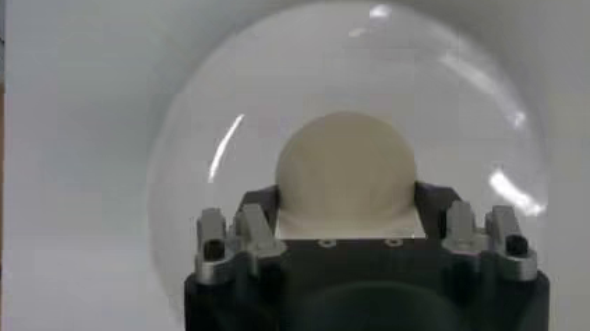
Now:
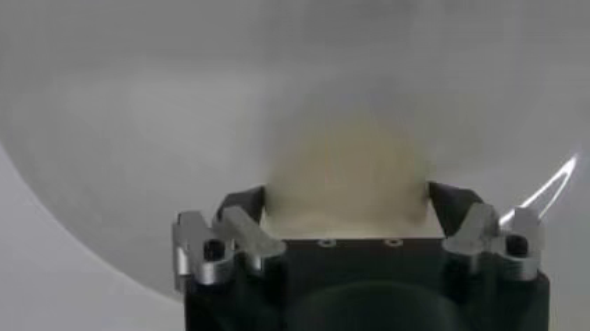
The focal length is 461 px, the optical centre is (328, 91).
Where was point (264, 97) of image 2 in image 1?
hidden
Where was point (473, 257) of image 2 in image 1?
on the gripper
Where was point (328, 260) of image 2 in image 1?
on the gripper
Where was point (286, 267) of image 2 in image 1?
on the gripper
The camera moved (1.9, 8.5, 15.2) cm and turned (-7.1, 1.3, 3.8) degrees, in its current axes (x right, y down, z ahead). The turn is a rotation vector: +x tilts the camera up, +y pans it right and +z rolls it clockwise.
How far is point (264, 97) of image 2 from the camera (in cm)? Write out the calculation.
In image 1: hidden, so can't triangulate
Depth by eye ≈ 22.8 cm
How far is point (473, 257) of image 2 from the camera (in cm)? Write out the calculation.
In image 1: it moves with the camera, so can't triangulate
Depth by eye ≈ 14.7 cm
